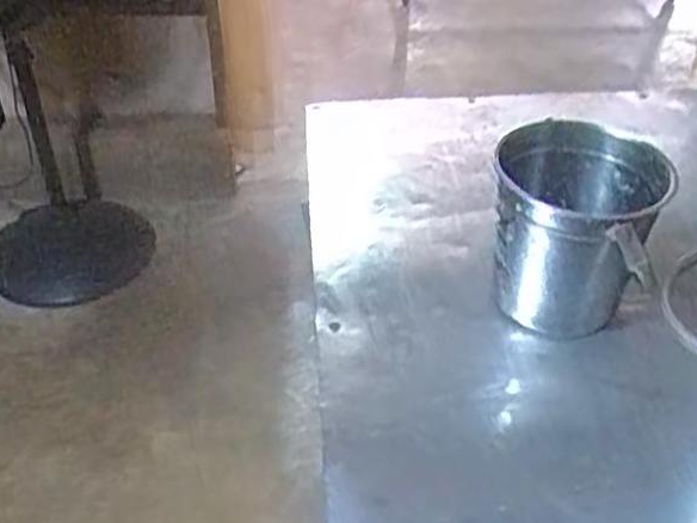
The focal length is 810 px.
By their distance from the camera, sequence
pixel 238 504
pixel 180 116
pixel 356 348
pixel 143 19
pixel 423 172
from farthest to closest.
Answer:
1. pixel 180 116
2. pixel 143 19
3. pixel 238 504
4. pixel 423 172
5. pixel 356 348

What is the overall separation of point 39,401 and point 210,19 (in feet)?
2.908

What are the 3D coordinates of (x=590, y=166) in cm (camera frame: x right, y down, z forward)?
(19.5, -7.7, 66.4)

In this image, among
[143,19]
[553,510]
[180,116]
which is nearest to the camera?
[553,510]

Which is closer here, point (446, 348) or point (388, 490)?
point (388, 490)

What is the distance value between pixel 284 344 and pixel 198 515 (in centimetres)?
43.0

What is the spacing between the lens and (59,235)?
215.5 centimetres

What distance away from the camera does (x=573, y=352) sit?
665 mm

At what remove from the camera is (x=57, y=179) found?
7.024 feet

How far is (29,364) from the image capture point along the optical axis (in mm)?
1700

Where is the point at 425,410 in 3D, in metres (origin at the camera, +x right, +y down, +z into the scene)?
(0.059, 0.114, 0.626)

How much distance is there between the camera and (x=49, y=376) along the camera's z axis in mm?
1670

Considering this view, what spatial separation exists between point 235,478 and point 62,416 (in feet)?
1.222

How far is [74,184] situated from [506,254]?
5.595 feet

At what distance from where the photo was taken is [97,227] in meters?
2.244

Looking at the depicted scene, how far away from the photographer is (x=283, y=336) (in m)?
1.750

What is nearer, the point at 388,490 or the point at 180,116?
the point at 388,490

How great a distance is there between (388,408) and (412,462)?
53 mm

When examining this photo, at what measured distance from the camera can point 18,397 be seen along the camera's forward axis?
163.3 centimetres

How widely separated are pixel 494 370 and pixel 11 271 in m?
1.761

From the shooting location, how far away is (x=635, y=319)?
0.685 m

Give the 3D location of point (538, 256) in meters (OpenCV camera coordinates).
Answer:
(0.152, -0.004, 0.653)

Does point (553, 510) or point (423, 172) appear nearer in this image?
point (553, 510)
